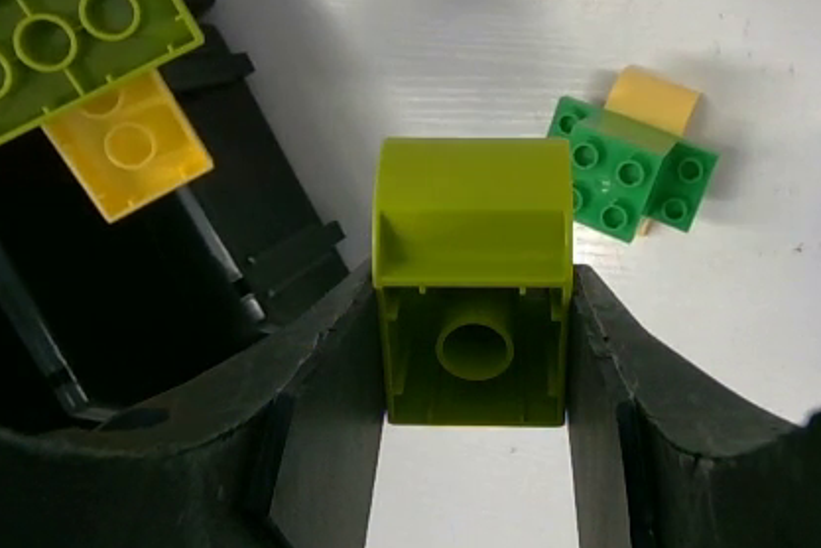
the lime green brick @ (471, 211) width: 33 mm
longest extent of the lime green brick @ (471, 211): 52 mm
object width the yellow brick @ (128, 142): 32 mm
